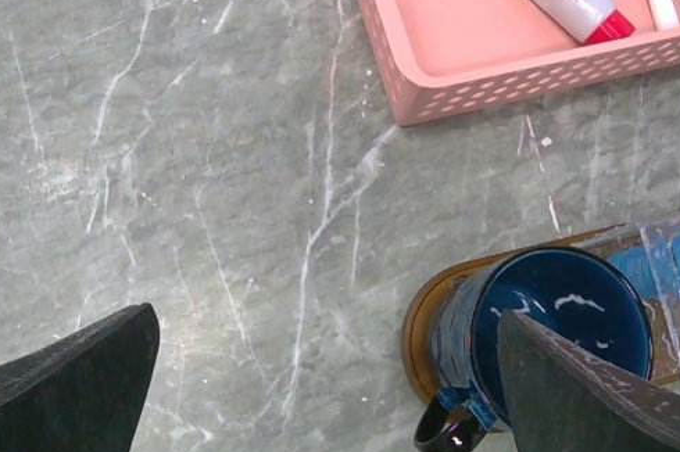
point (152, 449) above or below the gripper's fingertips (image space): below
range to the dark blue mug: 0.30m
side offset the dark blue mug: right: 0.11m
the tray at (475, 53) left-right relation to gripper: right
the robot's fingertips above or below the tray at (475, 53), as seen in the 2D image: below
